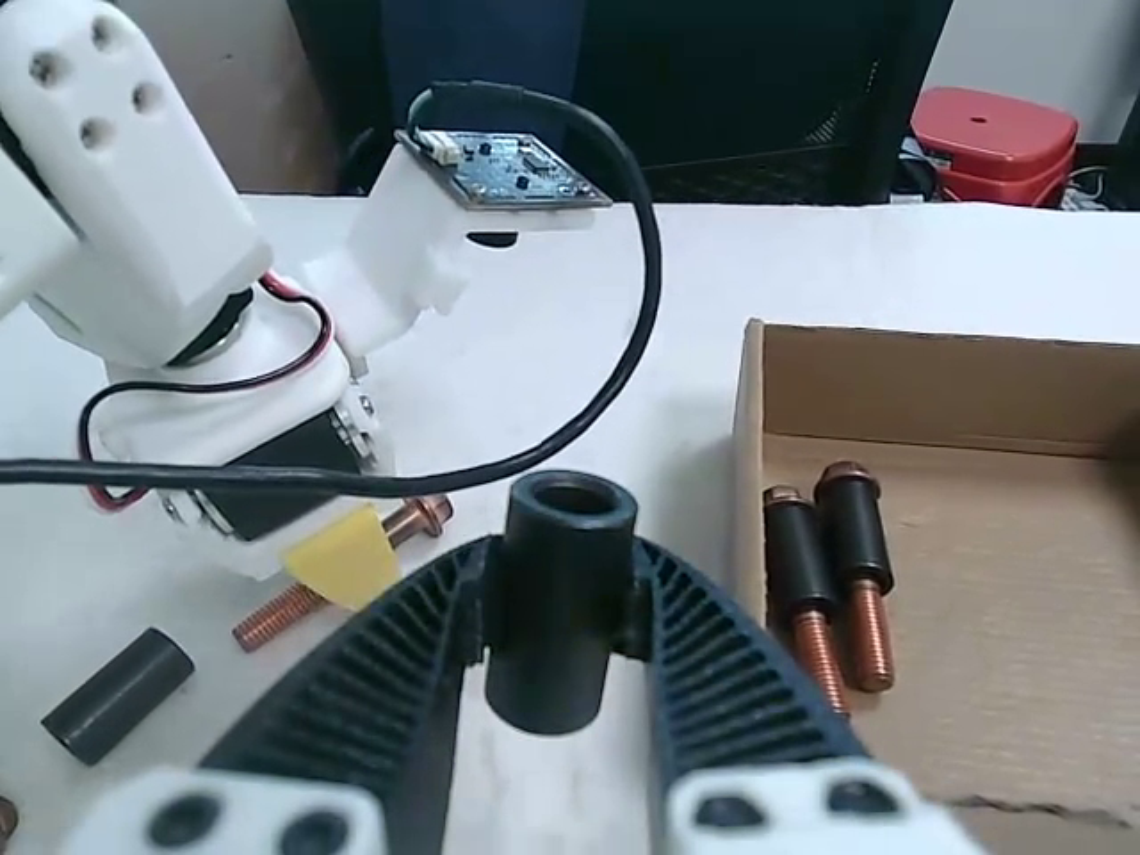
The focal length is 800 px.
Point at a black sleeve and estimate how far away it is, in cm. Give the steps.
Location: (565, 604)
Edges: (566, 471), (566, 734)
Size in the image = 734 − 471 = 263 px
True size ≈ 4.4 cm
Depth = focal length × true size / size in the image = 800 × 4.4 / 263 = 13.4 cm
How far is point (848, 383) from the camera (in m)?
0.30
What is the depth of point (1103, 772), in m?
0.22
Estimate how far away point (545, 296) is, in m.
0.41
